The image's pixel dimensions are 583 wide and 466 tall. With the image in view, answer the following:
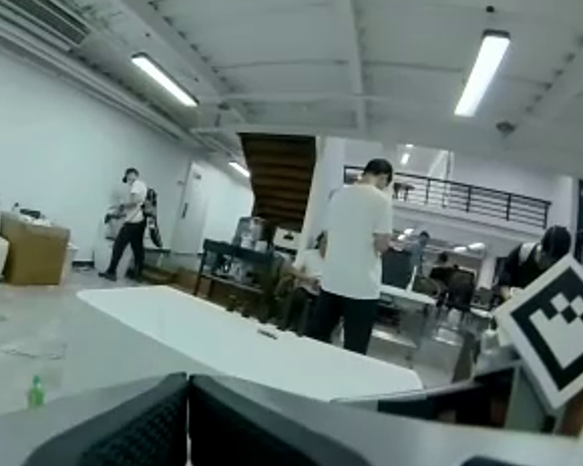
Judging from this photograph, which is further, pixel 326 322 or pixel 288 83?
pixel 288 83

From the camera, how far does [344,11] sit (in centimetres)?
203.0

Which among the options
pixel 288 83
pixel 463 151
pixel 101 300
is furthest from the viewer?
pixel 463 151

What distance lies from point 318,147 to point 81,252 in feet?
13.265

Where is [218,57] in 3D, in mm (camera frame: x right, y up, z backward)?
(-731, 2036, -3147)

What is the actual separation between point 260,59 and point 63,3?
212.2cm

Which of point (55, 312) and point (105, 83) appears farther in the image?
point (105, 83)

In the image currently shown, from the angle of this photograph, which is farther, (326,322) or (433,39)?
(433,39)

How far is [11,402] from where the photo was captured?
34.58 inches

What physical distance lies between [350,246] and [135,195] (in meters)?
3.076

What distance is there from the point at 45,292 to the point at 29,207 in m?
1.327

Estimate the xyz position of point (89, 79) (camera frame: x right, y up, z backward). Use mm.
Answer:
(-2352, 1959, -2911)

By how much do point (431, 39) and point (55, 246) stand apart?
4.143 m

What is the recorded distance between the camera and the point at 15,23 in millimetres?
1780

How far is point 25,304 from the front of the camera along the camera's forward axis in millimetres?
1872

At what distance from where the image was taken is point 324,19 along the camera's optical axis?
2.422m

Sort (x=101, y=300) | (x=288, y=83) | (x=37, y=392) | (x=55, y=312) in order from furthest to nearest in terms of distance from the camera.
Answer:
(x=288, y=83), (x=55, y=312), (x=101, y=300), (x=37, y=392)

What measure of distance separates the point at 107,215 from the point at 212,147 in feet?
8.062

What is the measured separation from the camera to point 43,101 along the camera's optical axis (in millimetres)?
2694

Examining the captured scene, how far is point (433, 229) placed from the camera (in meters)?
8.995

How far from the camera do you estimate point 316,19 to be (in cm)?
243.7

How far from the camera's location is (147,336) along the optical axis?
996mm

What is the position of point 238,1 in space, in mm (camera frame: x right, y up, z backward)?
(-323, 2002, -2240)
